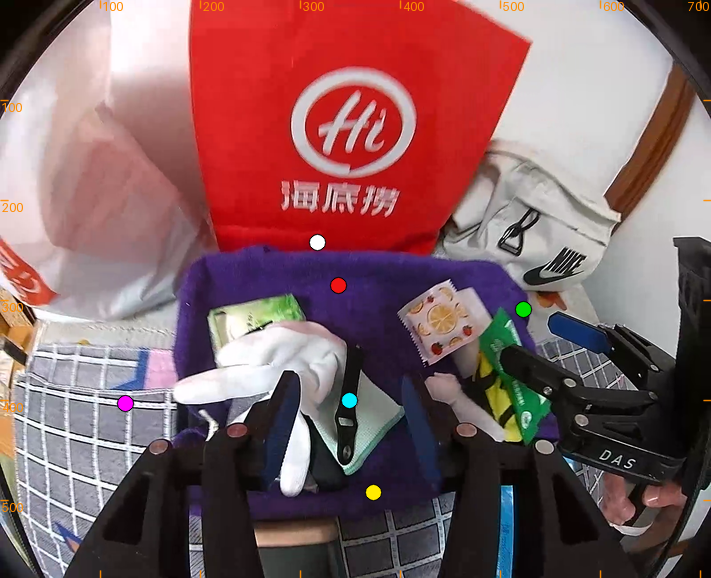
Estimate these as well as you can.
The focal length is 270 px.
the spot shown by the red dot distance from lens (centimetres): 26.0
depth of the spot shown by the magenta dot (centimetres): 16.6
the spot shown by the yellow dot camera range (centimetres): 15.5
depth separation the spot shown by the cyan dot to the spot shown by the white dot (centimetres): 5.2
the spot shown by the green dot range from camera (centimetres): 26.9
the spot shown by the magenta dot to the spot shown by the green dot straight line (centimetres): 41.3
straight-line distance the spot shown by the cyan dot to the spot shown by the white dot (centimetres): 14.4
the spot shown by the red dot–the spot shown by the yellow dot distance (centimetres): 18.3
